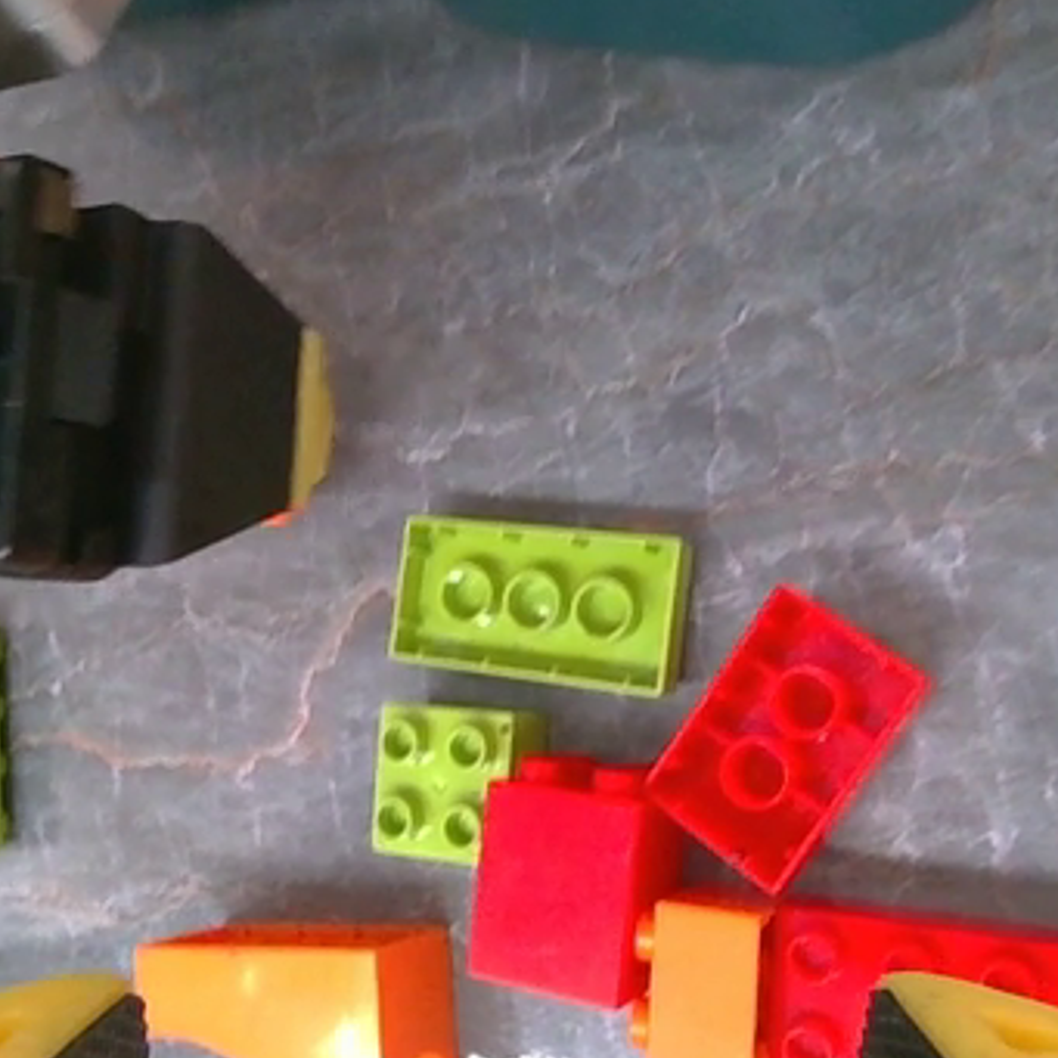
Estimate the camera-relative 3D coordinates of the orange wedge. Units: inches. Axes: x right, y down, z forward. (-1.5, 3.6, 9.8)
